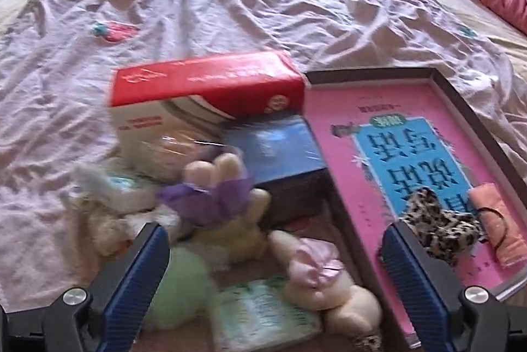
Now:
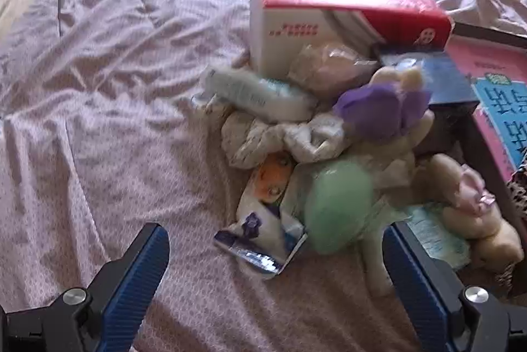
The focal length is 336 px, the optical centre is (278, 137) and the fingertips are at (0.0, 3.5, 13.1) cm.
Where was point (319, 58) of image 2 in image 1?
[156, 151]
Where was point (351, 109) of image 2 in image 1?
[174, 202]
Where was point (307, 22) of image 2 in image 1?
[149, 114]
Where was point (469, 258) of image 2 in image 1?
[318, 327]
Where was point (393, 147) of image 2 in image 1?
[222, 231]
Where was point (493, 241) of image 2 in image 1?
[339, 312]
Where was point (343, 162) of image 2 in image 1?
[174, 249]
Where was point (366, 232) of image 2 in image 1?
[203, 310]
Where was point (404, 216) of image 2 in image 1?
[240, 293]
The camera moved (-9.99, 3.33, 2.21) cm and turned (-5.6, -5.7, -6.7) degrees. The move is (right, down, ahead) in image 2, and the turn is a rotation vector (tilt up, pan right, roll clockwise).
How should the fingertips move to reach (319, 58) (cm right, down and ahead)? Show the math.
Match in image 1: (156, 151)
Lens distortion: small
With the camera's turn undone = (156, 151) rotated by (5.6, 5.7, 6.7) degrees = (193, 106)
Shift in x = 193 − 319 = -126 px
Pixels from centre = 193 − 278 = -85 px
Depth = (focal length × move right − pixels from centre × move ahead) ÷ shift = (336 × (-9.99) − (-85) × 2.21) ÷ (-126) = (-3356.64 − (-187.85)) ÷ (-126) = -3168.79 ÷ (-126) = 25.1 cm
Right of the camera ≈ 3.2 cm
Down from the camera ≈ -6.1 cm
From the fingertips = (right, down, depth) − fingertips = (3.2, -6.1, 25.1) − (0.0, 3.5, 13.1) = (3.2, -9.6, 12.0) cm
Would closing now pinch that exact spot? no
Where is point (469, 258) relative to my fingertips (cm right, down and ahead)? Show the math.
Match in image 1: (318, 327)
Lens distortion: too large to triangulate
Estimated depth ≈ 20.0 cm
Right of the camera ≈ 13.6 cm
Down from the camera ≈ 8.6 cm
From the fingertips = (right, down, depth) − fingertips = (13.6, 8.6, 20.0) − (0.0, 3.5, 13.1) = (13.6, 5.1, 6.9) cm
Would closing now pinch that exact spot? no
